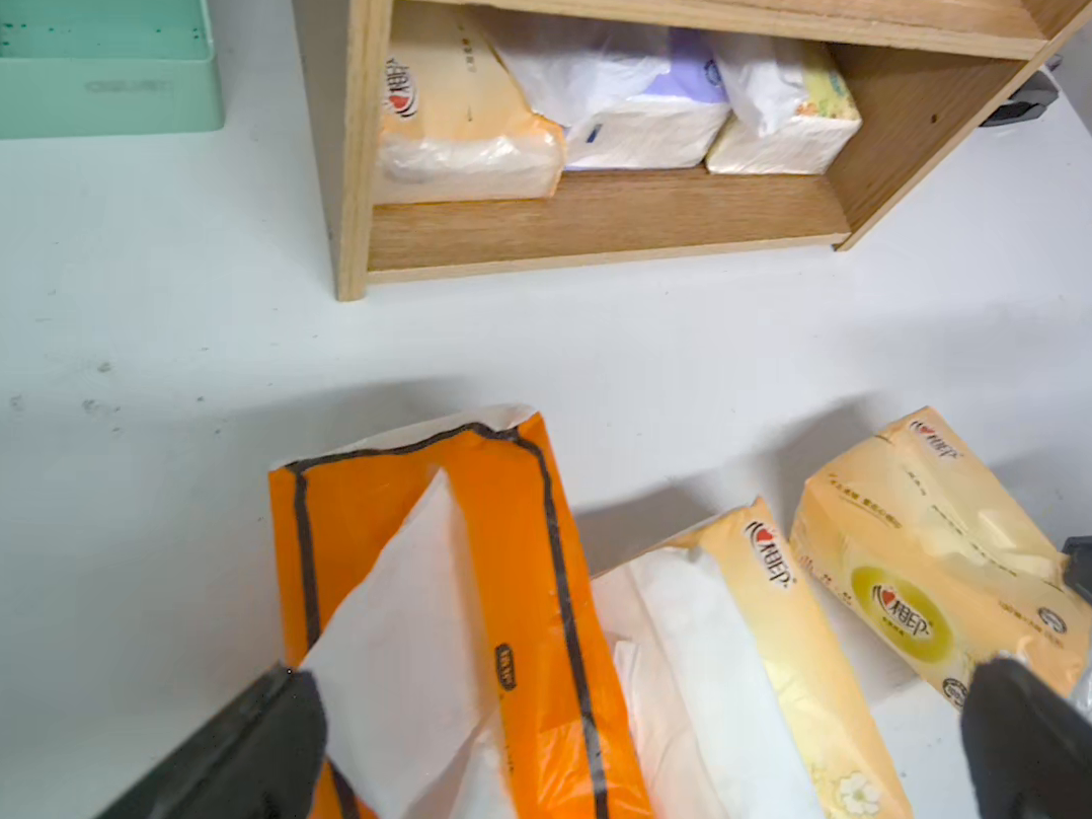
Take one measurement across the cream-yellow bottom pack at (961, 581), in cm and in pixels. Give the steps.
Physical span: about 8.4 cm
Opposite edges: (890, 646), (1029, 520)
Span in pixels = sqrt((1029 - 890)^2 + (646 - 520)^2) = 188 px
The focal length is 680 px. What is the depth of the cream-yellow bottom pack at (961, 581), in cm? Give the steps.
Depth = focal length * physical span / span in pixels = 680 * 8.4 / 188 = 30.4 cm
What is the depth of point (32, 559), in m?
0.233
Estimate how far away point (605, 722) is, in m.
0.215
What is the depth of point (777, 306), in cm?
42.2
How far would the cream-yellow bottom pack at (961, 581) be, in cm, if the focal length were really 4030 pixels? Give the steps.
Depth = focal length * physical span / span in pixels = 4030 * 8.4 / 188 = 180.1 cm
